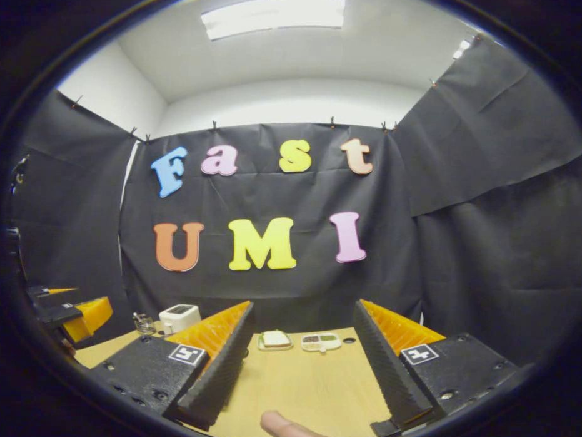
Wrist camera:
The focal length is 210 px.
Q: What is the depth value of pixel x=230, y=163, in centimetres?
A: 120.0
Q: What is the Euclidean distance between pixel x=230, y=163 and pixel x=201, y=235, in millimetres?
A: 537
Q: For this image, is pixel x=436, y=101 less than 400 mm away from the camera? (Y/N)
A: N
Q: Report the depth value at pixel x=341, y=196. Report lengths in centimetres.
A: 116.1
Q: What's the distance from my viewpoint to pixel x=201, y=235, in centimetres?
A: 105.3
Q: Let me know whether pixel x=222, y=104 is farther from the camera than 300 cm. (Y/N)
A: N
